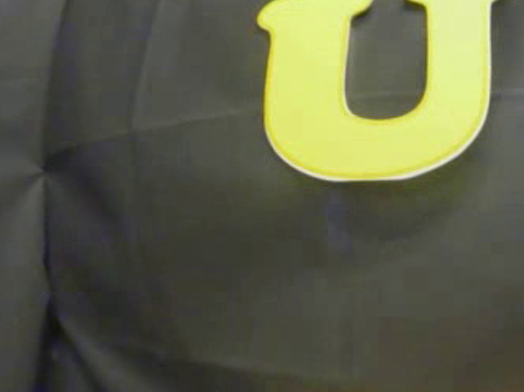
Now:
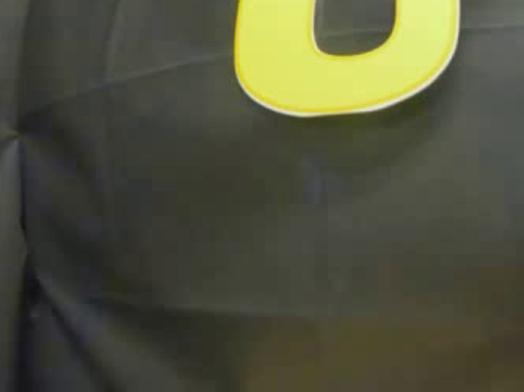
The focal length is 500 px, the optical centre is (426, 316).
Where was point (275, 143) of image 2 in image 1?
[303, 202]
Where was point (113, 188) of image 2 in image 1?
[139, 237]
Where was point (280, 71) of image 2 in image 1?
[310, 132]
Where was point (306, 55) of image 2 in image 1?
[337, 117]
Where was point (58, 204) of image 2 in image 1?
[83, 247]
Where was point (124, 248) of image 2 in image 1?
[149, 297]
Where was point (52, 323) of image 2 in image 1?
[73, 366]
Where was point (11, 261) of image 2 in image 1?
[33, 299]
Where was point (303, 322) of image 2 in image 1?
[327, 381]
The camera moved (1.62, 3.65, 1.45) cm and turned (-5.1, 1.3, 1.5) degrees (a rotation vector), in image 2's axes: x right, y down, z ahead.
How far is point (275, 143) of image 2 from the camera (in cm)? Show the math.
In image 1: (303, 202)
Lens distortion: too large to triangulate
Depth by eye ≈ 58.8 cm
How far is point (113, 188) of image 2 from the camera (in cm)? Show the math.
In image 1: (139, 237)
Lens distortion: too large to triangulate
Depth by eye ≈ 64.6 cm
